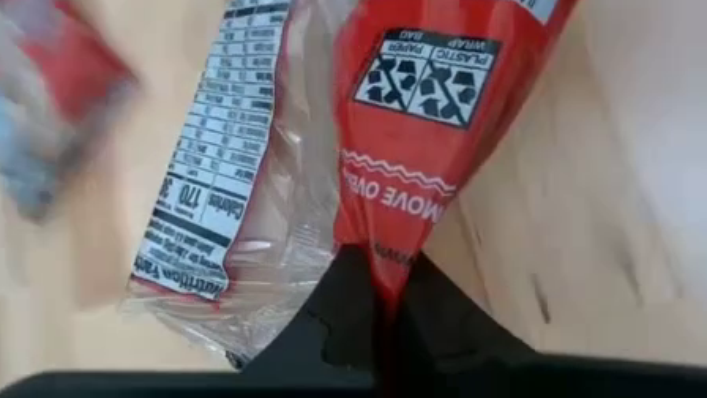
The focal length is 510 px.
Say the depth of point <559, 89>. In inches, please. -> 6.7 inches
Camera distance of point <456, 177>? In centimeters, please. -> 9.1 centimeters
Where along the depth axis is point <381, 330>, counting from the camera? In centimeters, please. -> 8.3 centimeters
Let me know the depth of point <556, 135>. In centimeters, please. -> 17.0 centimeters
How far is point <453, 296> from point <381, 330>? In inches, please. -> 0.5 inches
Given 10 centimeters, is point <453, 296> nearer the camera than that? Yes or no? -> Yes
